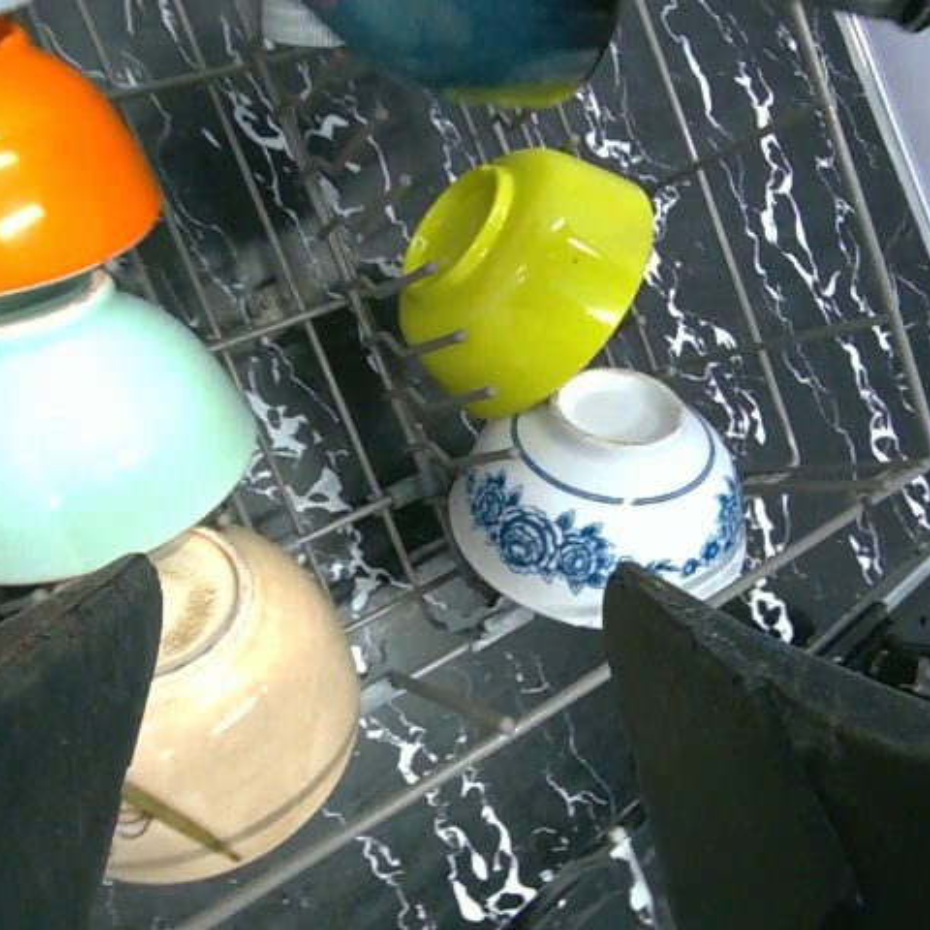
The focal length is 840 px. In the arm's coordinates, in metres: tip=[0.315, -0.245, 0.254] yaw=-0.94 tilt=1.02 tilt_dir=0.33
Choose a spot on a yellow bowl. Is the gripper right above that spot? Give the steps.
Yellow bowl: pixel (535, 231)
Going straight down, the gripper lands at: (217, 558)
Offset right in the image: about 0.106 m
Offset up in the image: about 0.113 m
Image right, in the arm's axes = (cos(yaw), sin(yaw)) = (cos(-0.94), sin(-0.94)) = (0.590, -0.808)
Image up, in the arm's axes = (-sin(yaw), cos(yaw)) = (0.808, 0.590)
Move = offset right * image right + offset up * image up = 0.106 * (0.590, -0.808) + 0.113 * (0.808, 0.590) = (0.154, -0.019) m
Goal = tip + move = (0.315, -0.245) + (0.154, -0.019) = (0.469, -0.264) m
Length of the move = sqrt(0.154^2 + (-0.019)^2) = 0.155 m
Lined up (within 0.02 m)? 0.155 >= 0.02, so no
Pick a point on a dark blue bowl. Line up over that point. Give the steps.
Dark blue bowl: pixel (506, 53)
Going straight down, the gripper lands at: (217, 558)
Offset right in the image: about 0.033 m
Offset up in the image: about 0.110 m
Image right, in the arm's axes = (cos(yaw), sin(yaw)) = (cos(-0.94), sin(-0.94)) = (0.590, -0.808)
Image up, in the arm's axes = (-sin(yaw), cos(yaw)) = (0.808, 0.590)
Move = offset right * image right + offset up * image up = 0.033 * (0.590, -0.808) + 0.110 * (0.808, 0.590) = (0.108, 0.038) m
Goal = tip + move = (0.315, -0.245) + (0.108, 0.038) = (0.423, -0.207) m
Length of the move = sqrt(0.108^2 + 0.038^2) = 0.114 m
Lined up to begin with (within 0.02 m)? 0.114 >= 0.02, so no
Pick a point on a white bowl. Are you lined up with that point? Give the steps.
White bowl: pixel (609, 495)
Going straight down, the gripper lands at: (217, 558)
Offset right in the image: about 0.132 m
Offset up in the image: about 0.021 m
Image right, in the arm's axes = (cos(yaw), sin(yaw)) = (cos(-0.94), sin(-0.94)) = (0.590, -0.808)
Image up, in the arm's axes = (-sin(yaw), cos(yaw)) = (0.808, 0.590)
Move = offset right * image right + offset up * image up = 0.132 * (0.590, -0.808) + 0.021 * (0.808, 0.590) = (0.095, -0.094) m
Goal = tip + move = (0.315, -0.245) + (0.095, -0.094) = (0.410, -0.339) m
Length of the move = sqrt(0.095^2 + (-0.094)^2) = 0.134 m
Lined up (within 0.02 m)? 0.134 >= 0.02, so no
